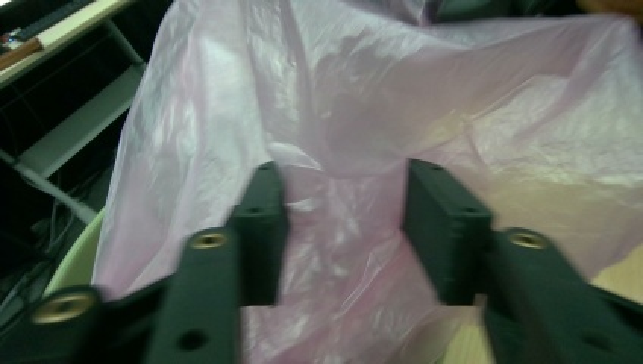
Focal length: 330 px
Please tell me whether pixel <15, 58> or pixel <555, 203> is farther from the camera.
Pixel <15, 58>

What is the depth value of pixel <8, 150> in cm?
143 centimeters

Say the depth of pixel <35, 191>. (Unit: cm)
157 centimeters

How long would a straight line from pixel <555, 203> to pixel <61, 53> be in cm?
203 centimeters

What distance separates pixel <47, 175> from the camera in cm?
151 centimeters

